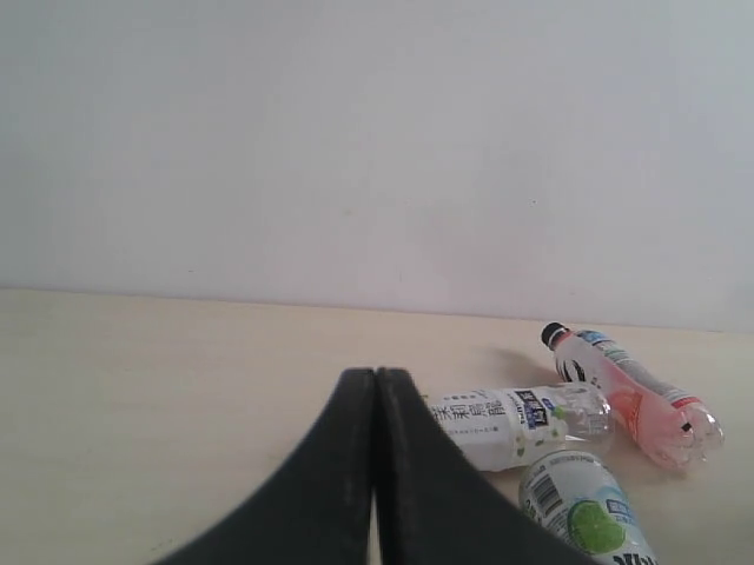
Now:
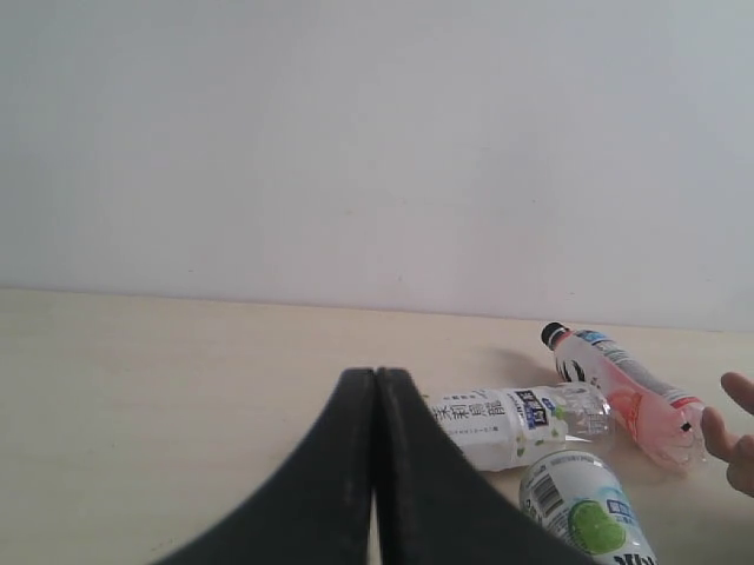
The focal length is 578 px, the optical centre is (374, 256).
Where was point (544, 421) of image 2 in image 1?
[544, 421]
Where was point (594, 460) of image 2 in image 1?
[593, 460]
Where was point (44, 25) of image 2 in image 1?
[44, 26]
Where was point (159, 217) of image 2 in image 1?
[160, 217]
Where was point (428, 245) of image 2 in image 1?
[428, 245]
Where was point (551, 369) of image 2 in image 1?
[552, 369]
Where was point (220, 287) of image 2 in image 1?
[221, 288]
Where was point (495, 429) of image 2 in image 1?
[495, 429]
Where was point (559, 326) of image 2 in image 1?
[559, 326]
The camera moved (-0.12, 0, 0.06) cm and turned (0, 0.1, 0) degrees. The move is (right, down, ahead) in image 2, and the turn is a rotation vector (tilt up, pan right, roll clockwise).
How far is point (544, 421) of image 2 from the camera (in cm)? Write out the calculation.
Match in image 1: (544, 421)
Lens distortion: small
Without the rotation = (544, 421) rotated by (0, -0.1, 0) degrees = (543, 421)
Disparity in x = 543 - 544 = -1 px, too small to triangulate
Depth ≈ 46.6 cm
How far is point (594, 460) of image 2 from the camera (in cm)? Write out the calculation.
Match in image 1: (593, 460)
Lens distortion: small
Without the rotation = (593, 460) rotated by (0, -0.1, 0) degrees = (592, 460)
Disparity in x = 592 - 594 = -2 px, too small to triangulate
Depth ≈ 40.2 cm
